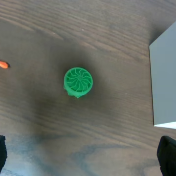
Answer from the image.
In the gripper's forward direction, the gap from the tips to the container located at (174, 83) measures 18 centimeters.
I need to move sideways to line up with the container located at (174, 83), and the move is 16 centimeters right.
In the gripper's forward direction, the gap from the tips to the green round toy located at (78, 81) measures 18 centimeters.
